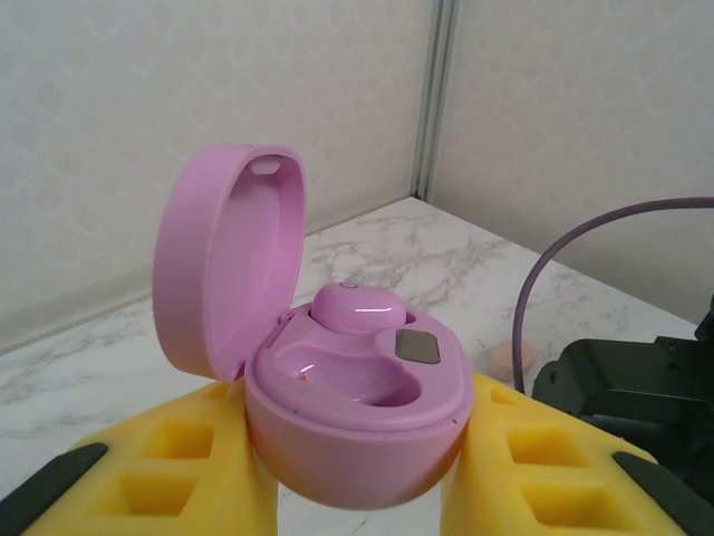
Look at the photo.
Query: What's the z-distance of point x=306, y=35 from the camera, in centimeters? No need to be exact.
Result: 61 cm
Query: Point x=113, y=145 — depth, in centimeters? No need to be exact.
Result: 50 cm
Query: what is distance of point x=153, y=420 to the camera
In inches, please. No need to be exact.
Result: 3 in
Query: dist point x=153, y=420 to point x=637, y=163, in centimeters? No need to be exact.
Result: 76 cm
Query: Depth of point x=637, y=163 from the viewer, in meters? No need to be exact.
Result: 0.65 m
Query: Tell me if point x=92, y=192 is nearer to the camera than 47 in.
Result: yep
